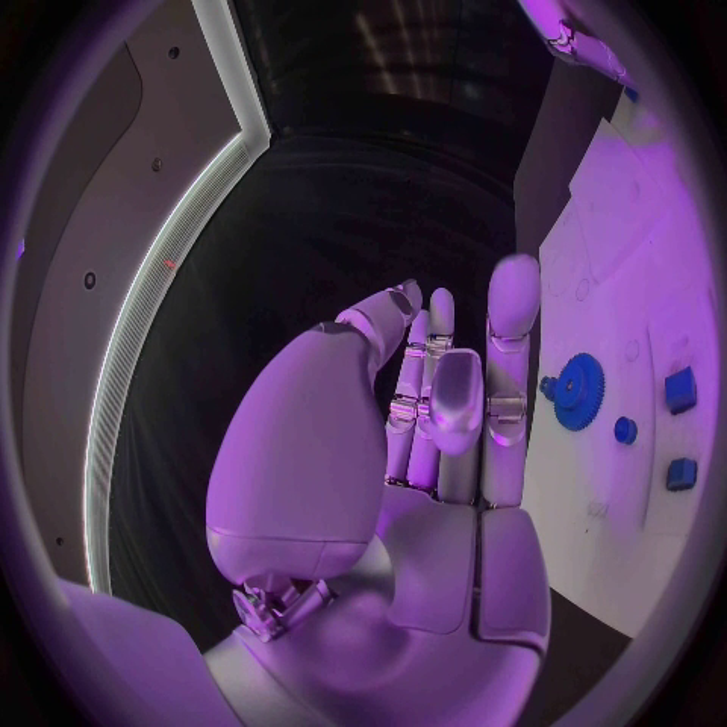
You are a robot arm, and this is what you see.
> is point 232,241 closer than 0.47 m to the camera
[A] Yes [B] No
[B] No
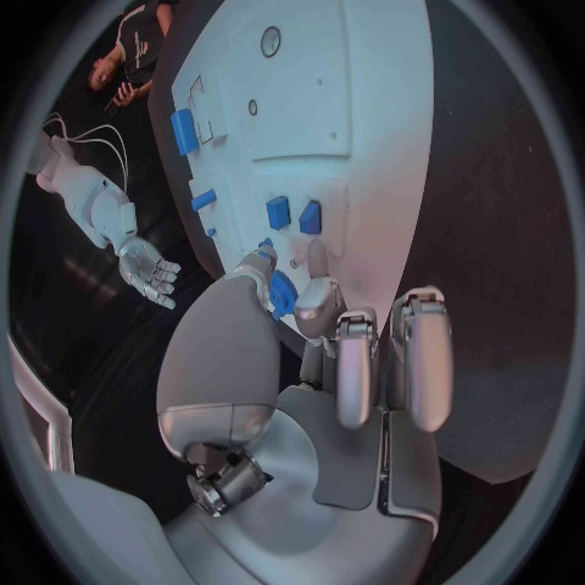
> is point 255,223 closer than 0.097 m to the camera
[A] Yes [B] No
[B] No
